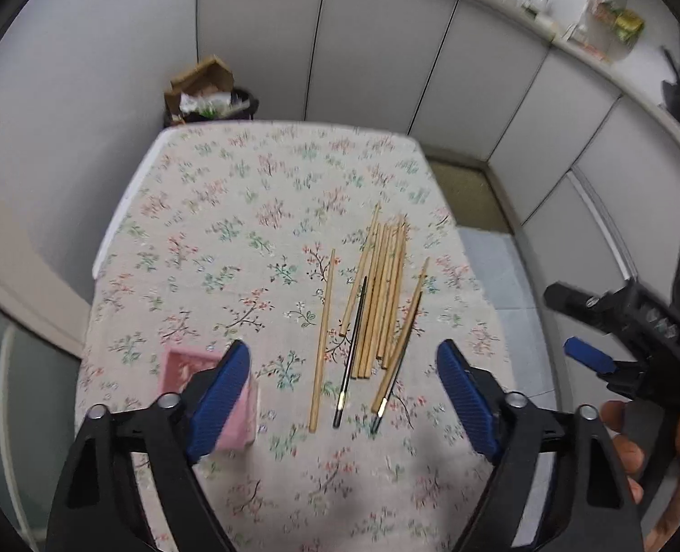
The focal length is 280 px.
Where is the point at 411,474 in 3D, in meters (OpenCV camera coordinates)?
(0.080, 0.228, 0.252)

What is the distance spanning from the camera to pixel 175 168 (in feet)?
1.366

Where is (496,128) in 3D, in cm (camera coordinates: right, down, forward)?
(64.7, -61.1, 90.4)

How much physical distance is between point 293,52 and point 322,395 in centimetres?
94.5

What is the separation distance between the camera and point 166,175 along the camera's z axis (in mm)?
404

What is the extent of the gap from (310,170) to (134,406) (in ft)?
1.490

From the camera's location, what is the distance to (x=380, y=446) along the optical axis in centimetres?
26.9

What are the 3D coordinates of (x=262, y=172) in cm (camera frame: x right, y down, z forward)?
(-13.4, -17.9, 44.8)

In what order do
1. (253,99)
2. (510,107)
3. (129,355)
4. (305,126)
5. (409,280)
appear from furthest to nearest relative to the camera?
(510,107)
(253,99)
(305,126)
(409,280)
(129,355)

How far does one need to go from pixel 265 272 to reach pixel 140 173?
35.1 cm

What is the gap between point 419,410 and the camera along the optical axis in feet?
0.971

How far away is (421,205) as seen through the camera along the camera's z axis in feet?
1.545

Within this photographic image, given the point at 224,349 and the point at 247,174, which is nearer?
the point at 224,349

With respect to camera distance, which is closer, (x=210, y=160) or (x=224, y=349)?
(x=224, y=349)

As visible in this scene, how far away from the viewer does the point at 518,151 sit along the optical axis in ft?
2.792

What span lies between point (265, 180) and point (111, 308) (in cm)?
31.8

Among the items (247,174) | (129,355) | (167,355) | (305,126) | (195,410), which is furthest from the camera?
(305,126)

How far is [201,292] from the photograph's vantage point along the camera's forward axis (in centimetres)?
32.8

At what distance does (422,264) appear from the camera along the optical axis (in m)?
0.410

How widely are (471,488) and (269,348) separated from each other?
0.312 meters

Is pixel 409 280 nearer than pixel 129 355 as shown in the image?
No

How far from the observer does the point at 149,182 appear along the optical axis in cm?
39.2

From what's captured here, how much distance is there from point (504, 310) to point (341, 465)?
29.43 inches
